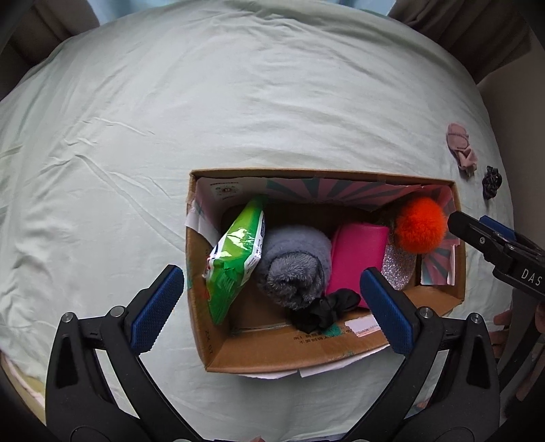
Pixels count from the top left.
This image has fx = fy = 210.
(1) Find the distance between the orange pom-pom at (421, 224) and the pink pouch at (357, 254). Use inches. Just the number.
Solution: 3.4
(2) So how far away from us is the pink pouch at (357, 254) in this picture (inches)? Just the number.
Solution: 8.4
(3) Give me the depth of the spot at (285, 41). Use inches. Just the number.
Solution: 12.2
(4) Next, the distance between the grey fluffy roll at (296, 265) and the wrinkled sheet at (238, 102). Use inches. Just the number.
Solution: 9.3
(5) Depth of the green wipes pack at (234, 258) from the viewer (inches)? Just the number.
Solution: 6.0
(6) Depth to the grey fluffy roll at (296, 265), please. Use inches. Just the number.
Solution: 6.9
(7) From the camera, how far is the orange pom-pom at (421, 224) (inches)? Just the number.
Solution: 7.8
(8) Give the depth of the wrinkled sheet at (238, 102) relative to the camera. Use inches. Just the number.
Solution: 10.7
